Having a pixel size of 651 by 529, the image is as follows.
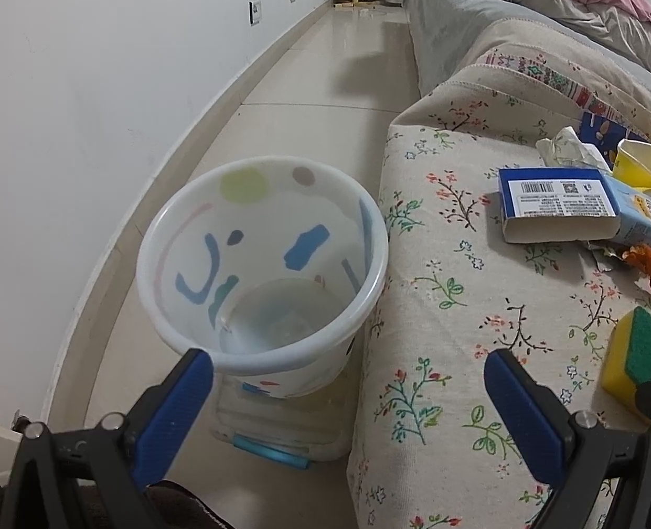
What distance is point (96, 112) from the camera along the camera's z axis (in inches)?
15.88

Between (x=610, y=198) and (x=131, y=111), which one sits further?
(x=131, y=111)

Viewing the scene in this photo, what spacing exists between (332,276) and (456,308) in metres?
0.20

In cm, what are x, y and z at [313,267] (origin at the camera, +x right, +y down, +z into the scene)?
(-1.4, 0.3, 38.2)

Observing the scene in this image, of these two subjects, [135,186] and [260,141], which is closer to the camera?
[135,186]

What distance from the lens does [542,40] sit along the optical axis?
22.1cm

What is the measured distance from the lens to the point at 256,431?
0.32 metres

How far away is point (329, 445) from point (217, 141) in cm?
80.2

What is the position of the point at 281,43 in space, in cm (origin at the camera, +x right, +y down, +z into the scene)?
(-20.8, -95.6, 115.8)

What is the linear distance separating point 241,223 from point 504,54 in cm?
32.4

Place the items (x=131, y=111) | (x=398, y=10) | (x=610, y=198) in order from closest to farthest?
1. (x=610, y=198)
2. (x=131, y=111)
3. (x=398, y=10)

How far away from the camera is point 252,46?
92.7cm

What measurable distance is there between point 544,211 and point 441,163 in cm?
10.0

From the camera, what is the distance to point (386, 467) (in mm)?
141

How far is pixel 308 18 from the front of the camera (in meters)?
1.45

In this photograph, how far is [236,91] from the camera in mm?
891

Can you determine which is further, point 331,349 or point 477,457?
point 331,349

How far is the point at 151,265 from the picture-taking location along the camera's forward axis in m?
0.22

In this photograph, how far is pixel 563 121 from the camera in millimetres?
245

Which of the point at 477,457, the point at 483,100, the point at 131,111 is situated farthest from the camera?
the point at 131,111

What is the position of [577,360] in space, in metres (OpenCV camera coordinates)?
(0.160, 0.063, 0.154)

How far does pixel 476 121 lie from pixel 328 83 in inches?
35.62

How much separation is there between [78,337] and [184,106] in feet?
1.85
